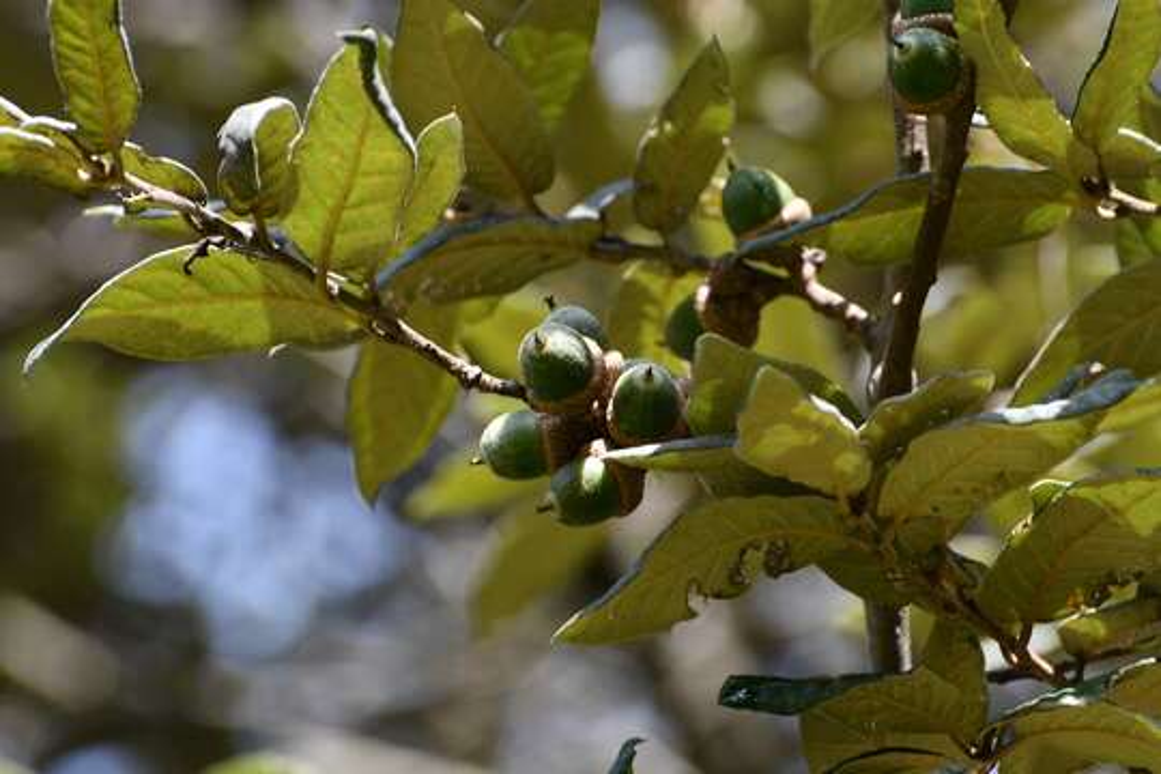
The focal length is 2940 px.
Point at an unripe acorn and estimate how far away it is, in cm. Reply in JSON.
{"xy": [532, 443], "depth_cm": 45.2}
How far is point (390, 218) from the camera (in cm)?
45.8
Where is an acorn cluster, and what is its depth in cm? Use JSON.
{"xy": [583, 418], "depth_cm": 45.4}
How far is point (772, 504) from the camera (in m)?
0.42
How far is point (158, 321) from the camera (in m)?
0.46
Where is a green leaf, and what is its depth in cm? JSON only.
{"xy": [207, 308], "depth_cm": 46.3}
